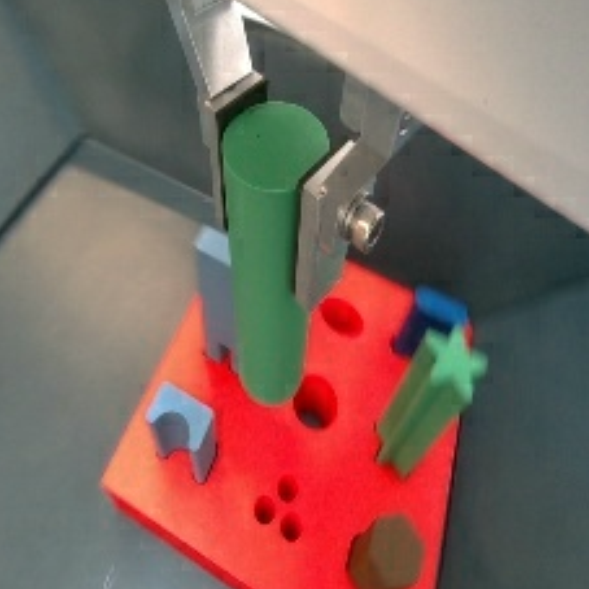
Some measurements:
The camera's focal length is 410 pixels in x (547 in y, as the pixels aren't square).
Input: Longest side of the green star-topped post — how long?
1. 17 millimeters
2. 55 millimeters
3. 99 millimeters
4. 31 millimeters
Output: 3
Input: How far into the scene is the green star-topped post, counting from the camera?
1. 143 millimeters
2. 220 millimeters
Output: 2
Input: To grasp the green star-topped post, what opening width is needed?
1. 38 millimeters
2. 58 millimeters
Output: 1
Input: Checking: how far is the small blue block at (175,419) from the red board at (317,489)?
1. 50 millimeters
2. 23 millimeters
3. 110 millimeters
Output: 3
